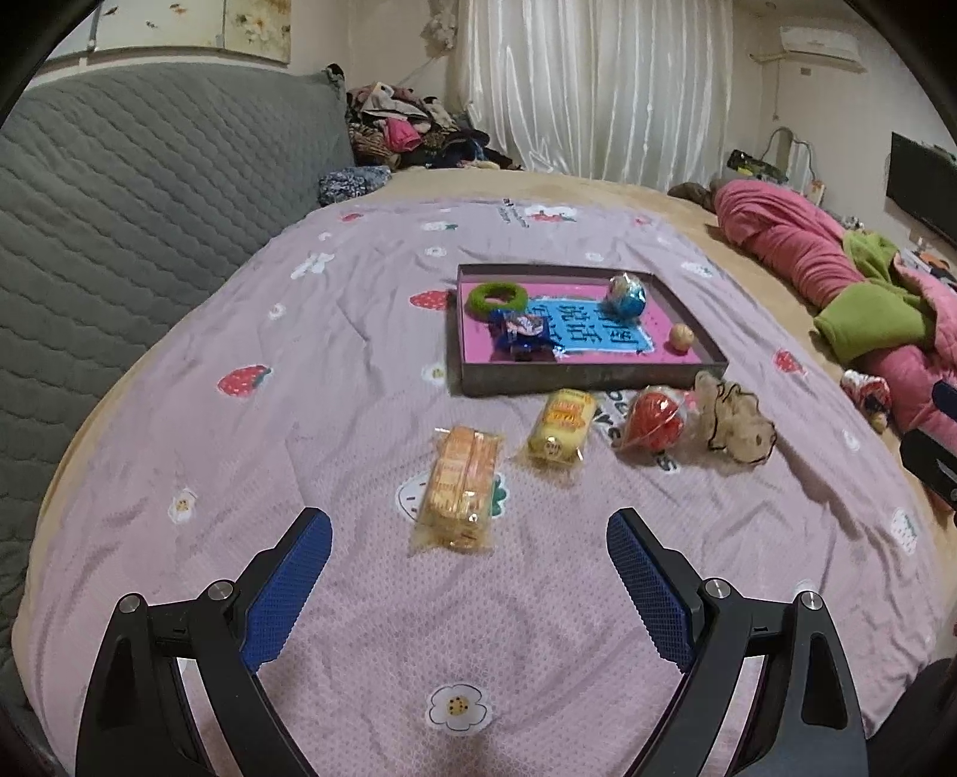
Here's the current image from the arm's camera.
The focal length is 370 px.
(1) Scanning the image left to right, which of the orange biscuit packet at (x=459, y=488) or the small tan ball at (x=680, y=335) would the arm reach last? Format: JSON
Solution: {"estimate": "the small tan ball"}
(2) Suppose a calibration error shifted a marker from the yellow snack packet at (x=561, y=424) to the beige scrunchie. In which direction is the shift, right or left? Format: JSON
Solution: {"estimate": "right"}
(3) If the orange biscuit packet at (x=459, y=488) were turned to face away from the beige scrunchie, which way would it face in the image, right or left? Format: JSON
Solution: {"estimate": "left"}
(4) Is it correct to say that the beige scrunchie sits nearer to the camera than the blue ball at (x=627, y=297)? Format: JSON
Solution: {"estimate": "yes"}
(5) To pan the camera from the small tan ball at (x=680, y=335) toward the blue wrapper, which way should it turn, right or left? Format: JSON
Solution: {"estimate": "left"}
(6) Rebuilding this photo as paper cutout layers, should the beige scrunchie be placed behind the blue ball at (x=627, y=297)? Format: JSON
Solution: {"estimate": "no"}
